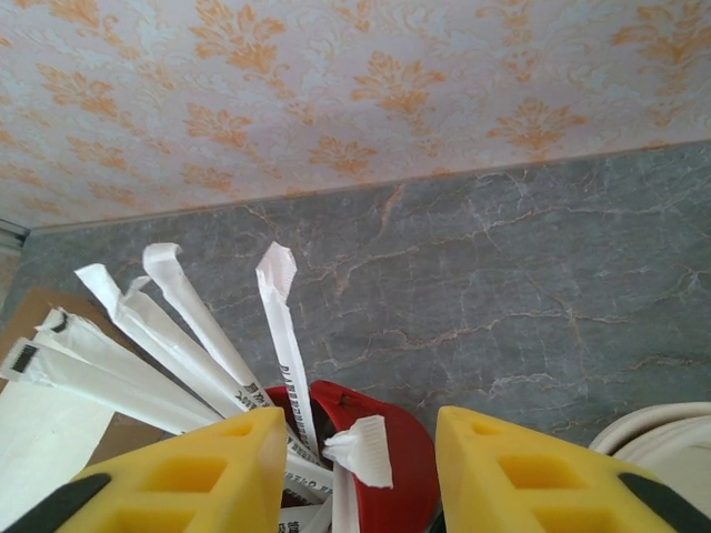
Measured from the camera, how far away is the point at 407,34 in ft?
0.733

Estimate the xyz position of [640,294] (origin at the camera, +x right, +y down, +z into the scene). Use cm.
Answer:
(16.7, 1.9, 25.6)

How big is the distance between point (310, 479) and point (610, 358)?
0.183 m

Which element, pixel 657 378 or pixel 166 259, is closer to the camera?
pixel 166 259

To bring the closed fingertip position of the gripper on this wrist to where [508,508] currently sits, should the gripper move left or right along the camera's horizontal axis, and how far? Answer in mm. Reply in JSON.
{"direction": "right", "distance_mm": 19}

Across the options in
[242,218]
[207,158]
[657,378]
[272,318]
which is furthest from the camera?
[242,218]

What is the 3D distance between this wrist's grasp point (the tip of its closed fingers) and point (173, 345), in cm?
13.0

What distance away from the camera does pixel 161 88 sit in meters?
0.288

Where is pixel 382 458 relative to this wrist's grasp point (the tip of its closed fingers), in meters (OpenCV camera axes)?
(0.010, 0.052, 0.101)

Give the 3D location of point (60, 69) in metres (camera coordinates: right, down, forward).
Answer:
(-0.196, -0.127, 0.282)

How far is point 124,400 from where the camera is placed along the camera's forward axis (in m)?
0.180

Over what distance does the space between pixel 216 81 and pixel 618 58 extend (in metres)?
0.231

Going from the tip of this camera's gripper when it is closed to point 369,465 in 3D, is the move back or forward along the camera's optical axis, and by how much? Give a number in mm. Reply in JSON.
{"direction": "forward", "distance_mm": 94}

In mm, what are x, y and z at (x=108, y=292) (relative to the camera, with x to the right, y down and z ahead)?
(-101, 12, 173)

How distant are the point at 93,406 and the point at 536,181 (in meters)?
0.421

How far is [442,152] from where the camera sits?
319 millimetres

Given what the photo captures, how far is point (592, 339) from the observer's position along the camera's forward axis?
0.260 m

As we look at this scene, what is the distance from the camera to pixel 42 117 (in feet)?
1.112

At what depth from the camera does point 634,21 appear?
0.201m

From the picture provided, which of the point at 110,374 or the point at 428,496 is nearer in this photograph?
the point at 110,374

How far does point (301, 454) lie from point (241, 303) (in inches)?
7.80

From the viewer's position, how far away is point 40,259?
0.566 m

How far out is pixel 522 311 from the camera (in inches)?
11.13

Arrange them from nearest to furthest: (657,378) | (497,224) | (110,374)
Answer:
(110,374) → (657,378) → (497,224)

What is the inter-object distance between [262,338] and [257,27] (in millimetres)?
236

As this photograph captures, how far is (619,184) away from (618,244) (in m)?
0.042

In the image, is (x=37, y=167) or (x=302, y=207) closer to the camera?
(x=302, y=207)
